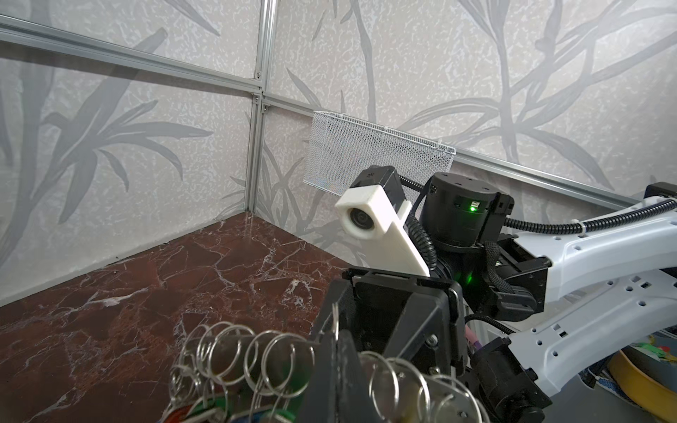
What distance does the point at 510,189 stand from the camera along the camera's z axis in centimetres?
56.1

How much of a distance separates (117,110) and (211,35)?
27.0 centimetres

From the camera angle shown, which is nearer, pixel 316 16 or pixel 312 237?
pixel 316 16

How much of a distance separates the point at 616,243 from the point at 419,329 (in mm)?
260

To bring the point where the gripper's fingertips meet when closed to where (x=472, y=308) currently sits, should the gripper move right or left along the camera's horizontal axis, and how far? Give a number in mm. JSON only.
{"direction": "right", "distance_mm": 140}

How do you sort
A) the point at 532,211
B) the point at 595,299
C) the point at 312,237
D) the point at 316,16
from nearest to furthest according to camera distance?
the point at 595,299
the point at 532,211
the point at 316,16
the point at 312,237

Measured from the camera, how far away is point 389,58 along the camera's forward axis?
0.599m

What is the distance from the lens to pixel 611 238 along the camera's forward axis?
24.8 cm

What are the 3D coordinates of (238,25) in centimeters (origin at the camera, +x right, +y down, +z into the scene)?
(-26.1, -45.8, 62.9)

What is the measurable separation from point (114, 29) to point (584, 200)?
960 millimetres

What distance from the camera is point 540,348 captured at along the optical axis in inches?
12.67

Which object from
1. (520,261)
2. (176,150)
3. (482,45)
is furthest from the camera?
(176,150)

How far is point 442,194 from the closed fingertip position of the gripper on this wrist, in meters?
0.170

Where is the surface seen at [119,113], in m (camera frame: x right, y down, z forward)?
(-0.434, -0.180, 0.472)

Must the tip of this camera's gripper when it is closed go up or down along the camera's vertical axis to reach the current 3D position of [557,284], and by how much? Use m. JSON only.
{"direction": "down", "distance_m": 0.020}

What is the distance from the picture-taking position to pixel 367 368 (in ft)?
0.322

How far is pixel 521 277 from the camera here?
0.773 ft

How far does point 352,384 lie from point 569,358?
0.398 m

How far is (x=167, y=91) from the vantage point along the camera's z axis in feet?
1.753

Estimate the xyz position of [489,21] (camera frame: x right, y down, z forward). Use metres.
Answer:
(0.322, -0.375, 0.503)

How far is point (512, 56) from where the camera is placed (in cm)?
50.2

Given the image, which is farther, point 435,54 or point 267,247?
point 267,247

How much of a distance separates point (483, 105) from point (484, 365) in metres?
0.492

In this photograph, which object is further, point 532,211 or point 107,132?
point 532,211

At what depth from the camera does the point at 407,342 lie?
13.9cm

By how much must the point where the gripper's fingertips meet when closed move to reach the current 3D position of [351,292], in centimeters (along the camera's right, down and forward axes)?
(1.3, 1.3, 10.4)

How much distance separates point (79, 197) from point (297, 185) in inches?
19.90
